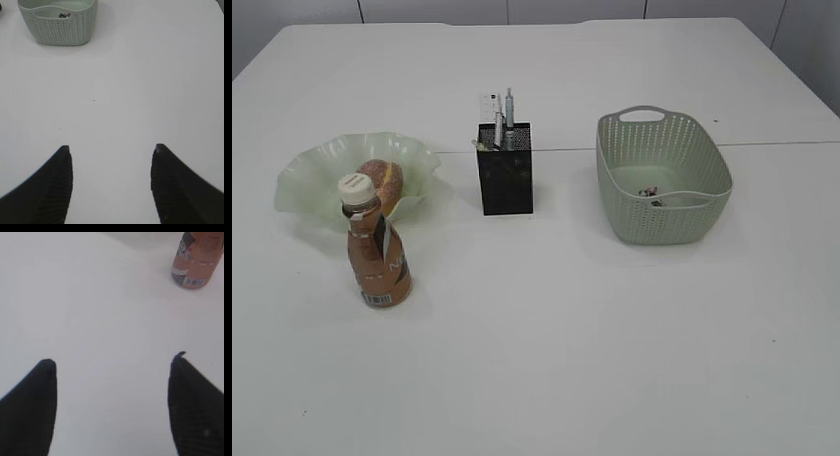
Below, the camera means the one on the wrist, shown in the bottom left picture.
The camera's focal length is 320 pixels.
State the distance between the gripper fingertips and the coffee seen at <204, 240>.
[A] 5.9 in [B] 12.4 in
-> B
